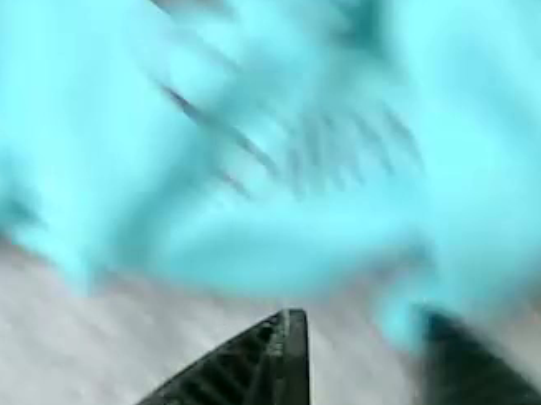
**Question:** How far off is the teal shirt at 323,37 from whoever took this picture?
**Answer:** Somewhere near 208 mm.

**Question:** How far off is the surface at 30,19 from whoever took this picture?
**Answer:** Somewhere near 223 mm.

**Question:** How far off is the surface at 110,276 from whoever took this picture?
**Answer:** Somewhere near 223 mm.

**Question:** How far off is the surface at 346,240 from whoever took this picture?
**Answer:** Somewhere near 206 mm.

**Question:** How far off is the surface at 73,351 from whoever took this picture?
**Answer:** Somewhere near 226 mm.

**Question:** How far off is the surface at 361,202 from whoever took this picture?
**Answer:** Somewhere near 206 mm.

